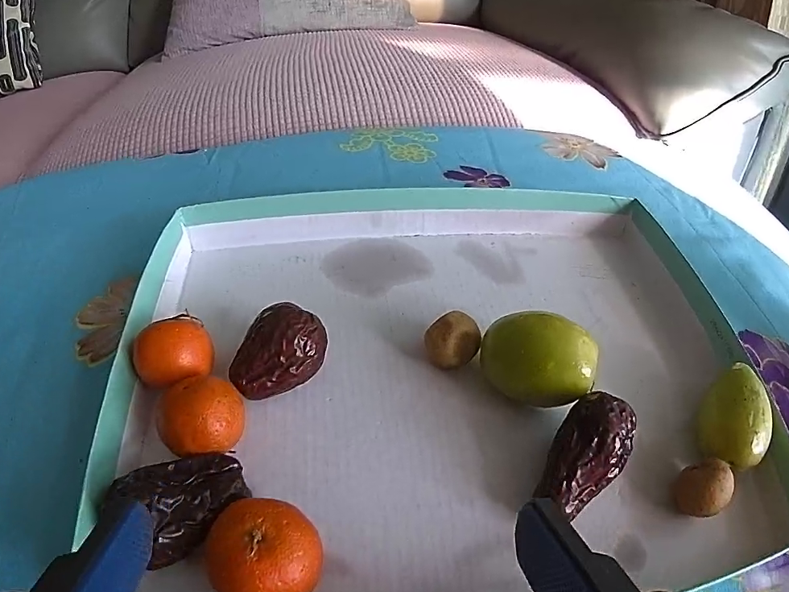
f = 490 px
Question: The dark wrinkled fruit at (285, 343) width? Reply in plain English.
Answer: The width across the dark wrinkled fruit at (285, 343) works out to 32 mm.

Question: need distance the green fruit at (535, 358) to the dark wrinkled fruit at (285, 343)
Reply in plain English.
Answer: Straight-line distance, the green fruit at (535, 358) to the dark wrinkled fruit at (285, 343): 100 mm.

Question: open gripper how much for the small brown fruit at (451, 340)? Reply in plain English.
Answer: The small brown fruit at (451, 340) is approximately 27 mm in width.

